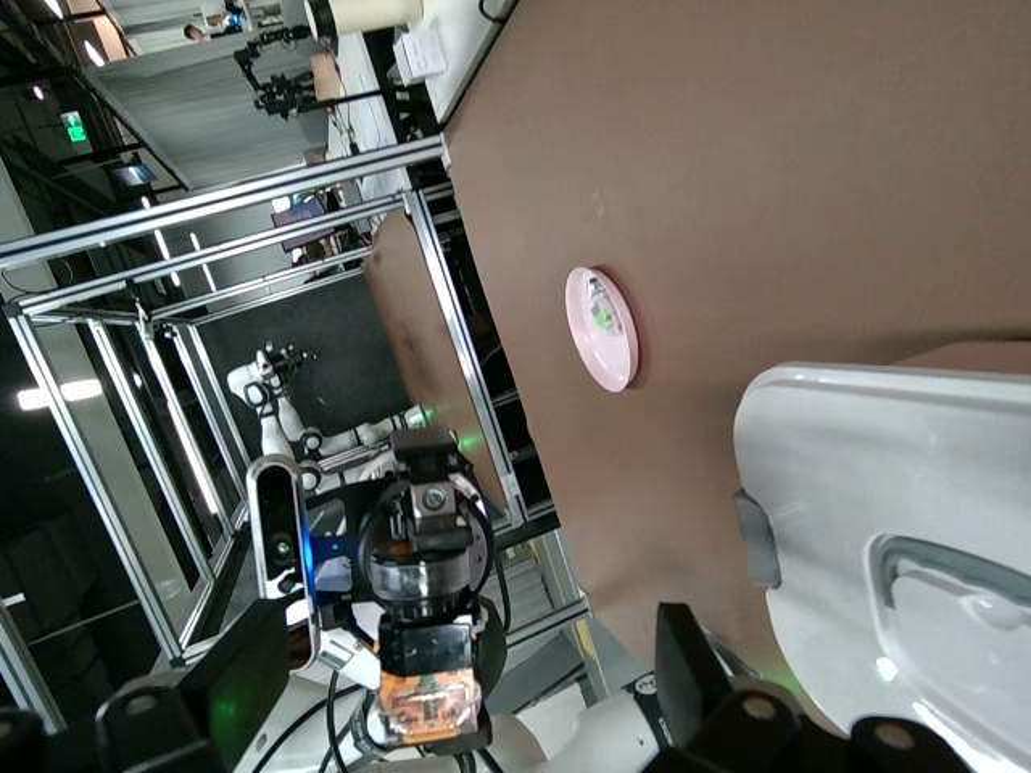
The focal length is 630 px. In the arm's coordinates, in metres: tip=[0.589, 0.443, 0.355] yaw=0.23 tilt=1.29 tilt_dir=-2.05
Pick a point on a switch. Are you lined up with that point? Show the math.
Switch: pixel (430, 685)
Where the gripper would land, going straight down: right of the picture
Offset right in the picture ≈ -0.032 m
Offset up in the picture ≈ -0.182 m
Picture right, in the arm's axes = (cos(yaw), sin(yaw)) = (cos(0.23), sin(0.23)) = (0.974, 0.228)
Picture up, in the arm's axes = (-sin(yaw), cos(yaw)) = (-0.228, 0.974)
Move = offset right × picture right + offset up × picture up = -0.032 × (0.974, 0.228) + (-0.182) × (-0.228, 0.974) = (0.010, -0.185) m
Goal = tip + move = (0.589, 0.443) + (0.010, -0.185) = (0.599, 0.258) m
Distance to move = √(0.010² + (-0.185)²) = 0.185 m
Lined up (within 0.02 m)? 0.185 ≥ 0.02, so no
